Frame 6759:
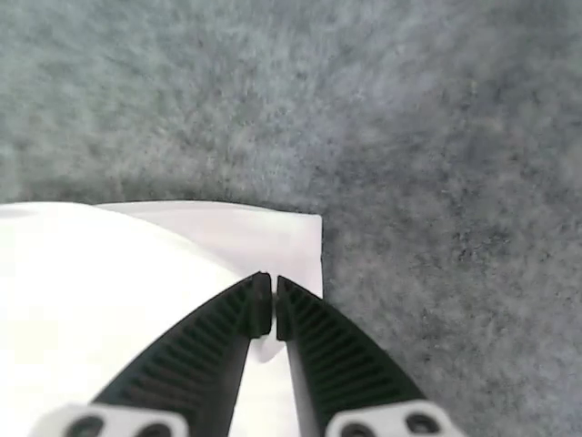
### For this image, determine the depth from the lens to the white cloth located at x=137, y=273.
That's 0.146 m.

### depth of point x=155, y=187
Approximately 0.145 m.

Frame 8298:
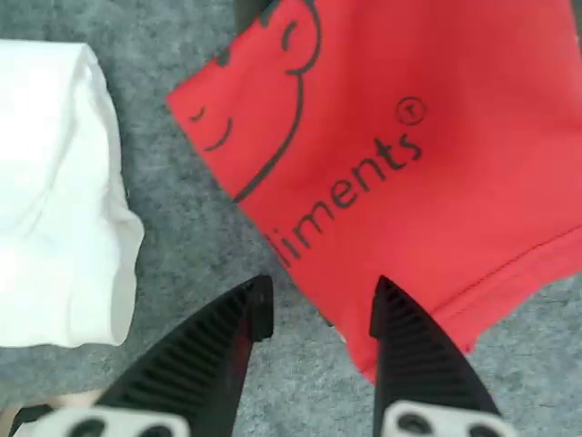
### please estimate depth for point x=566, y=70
It's 0.153 m away.

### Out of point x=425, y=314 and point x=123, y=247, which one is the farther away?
My answer is point x=123, y=247.

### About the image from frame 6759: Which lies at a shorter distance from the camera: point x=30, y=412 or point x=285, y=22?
It looks like point x=285, y=22 is nearer.

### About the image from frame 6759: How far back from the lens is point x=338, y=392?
Depth: 0.084 m.

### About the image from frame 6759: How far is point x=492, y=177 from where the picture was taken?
Roughly 0.150 m from the viewpoint.

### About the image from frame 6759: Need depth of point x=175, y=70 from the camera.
The depth is 0.136 m.

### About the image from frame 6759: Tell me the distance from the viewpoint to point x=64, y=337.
Roughly 0.150 m.

